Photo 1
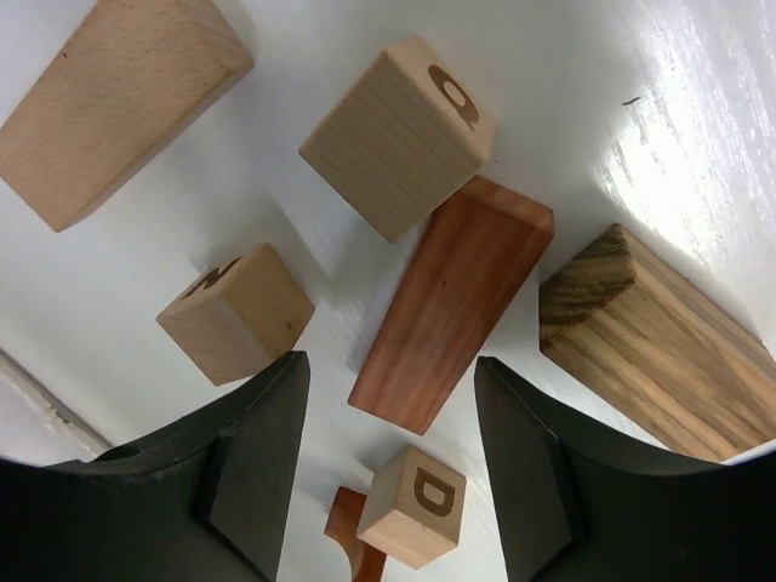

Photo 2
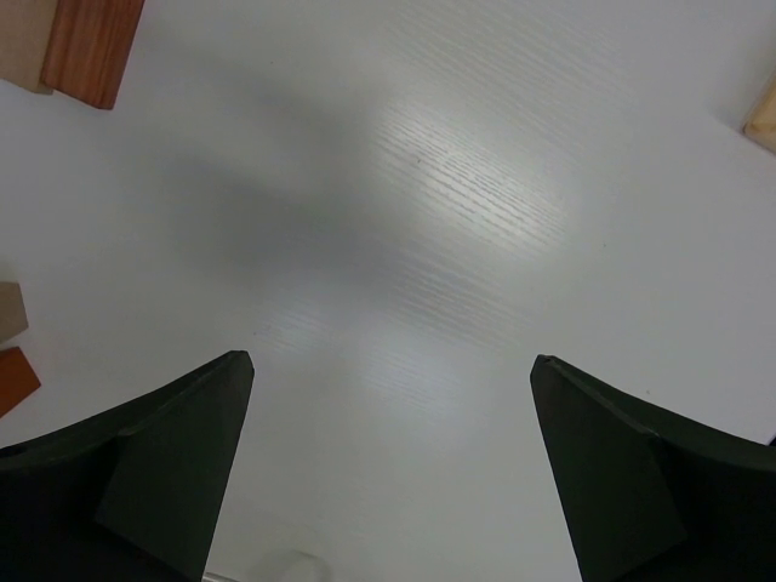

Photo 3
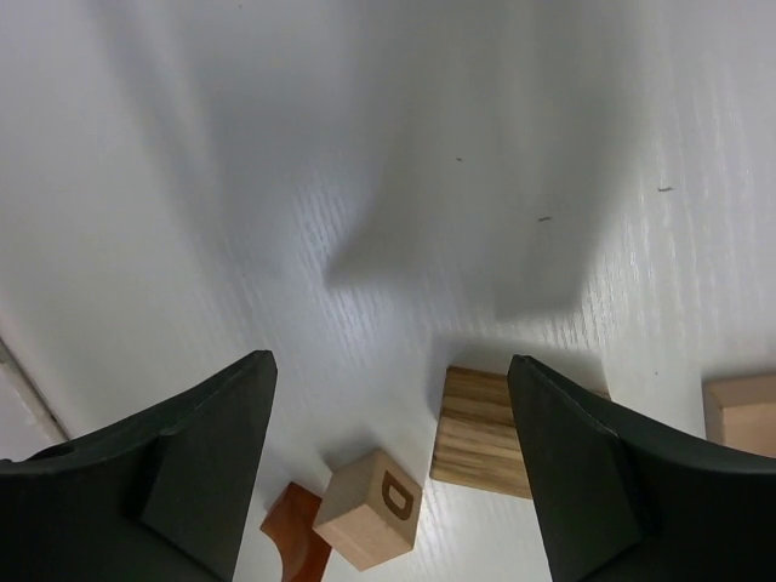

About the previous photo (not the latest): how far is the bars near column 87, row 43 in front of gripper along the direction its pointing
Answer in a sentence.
The forward offset of the bars near column 87, row 43 from the gripper's fingertips along the approach axis is 16.8cm.
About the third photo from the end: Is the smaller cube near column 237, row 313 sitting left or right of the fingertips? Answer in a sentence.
The lateral correction needed for the smaller cube near column 237, row 313 is to the left.
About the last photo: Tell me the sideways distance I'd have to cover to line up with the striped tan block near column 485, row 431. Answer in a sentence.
The lateral offset of the striped tan block near column 485, row 431 from the gripper fingertips is 3.1cm to the right.
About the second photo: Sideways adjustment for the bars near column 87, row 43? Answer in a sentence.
To line the gripper up with the bars near column 87, row 43, it needs to move 14.8cm to the left.
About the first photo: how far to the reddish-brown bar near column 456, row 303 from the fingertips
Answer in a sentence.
From the fingertips, the distance to the reddish-brown bar near column 456, row 303 comes to 3.2cm.
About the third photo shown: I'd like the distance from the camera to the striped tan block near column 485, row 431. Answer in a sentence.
The depth of the striped tan block near column 485, row 431 is 15.3cm.
